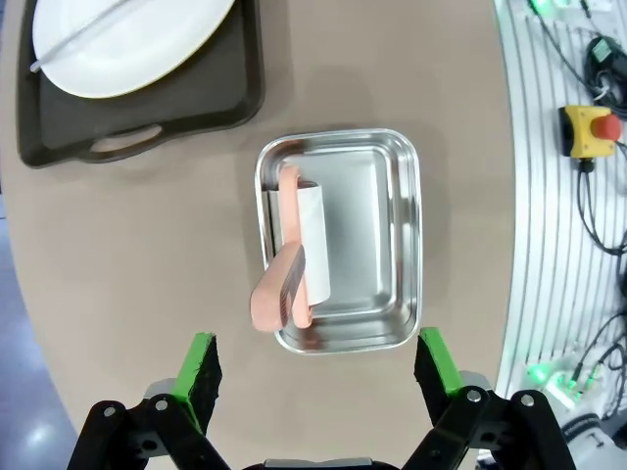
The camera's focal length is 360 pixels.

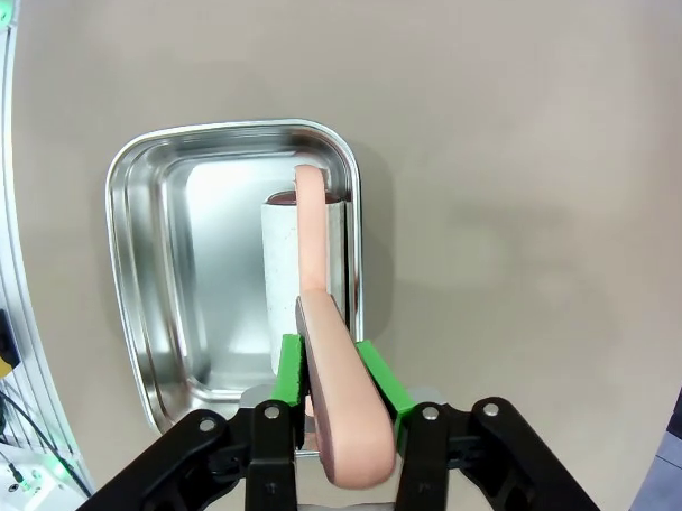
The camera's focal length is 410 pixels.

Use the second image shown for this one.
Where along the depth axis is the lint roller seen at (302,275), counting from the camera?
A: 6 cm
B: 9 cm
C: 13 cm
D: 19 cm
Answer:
D: 19 cm
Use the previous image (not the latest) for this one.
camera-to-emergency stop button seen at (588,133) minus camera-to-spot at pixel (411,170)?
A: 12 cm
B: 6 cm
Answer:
A: 12 cm
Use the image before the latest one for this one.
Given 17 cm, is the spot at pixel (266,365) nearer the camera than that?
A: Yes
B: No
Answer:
B: No
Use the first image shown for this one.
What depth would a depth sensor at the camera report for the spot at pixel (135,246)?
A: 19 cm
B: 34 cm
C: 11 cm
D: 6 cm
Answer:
B: 34 cm
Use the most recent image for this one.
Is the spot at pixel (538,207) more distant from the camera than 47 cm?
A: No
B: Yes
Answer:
A: No
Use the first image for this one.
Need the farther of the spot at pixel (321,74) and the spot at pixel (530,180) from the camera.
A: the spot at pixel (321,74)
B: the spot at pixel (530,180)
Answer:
B: the spot at pixel (530,180)
